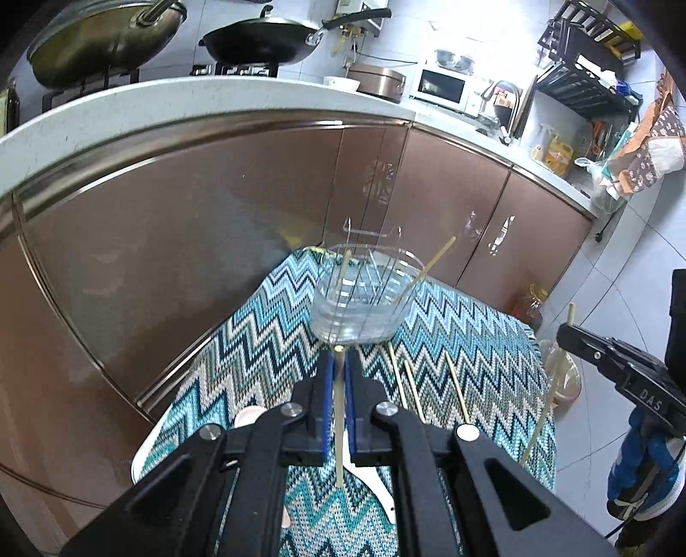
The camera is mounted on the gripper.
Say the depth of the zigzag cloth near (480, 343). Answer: ~44.7 centimeters
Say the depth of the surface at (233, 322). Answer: ~38.3 centimeters
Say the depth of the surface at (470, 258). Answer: ~109.2 centimeters
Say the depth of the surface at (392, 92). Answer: ~109.5 centimeters
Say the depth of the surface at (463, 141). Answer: ~83.4 centimeters
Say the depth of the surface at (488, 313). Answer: ~52.2 centimeters
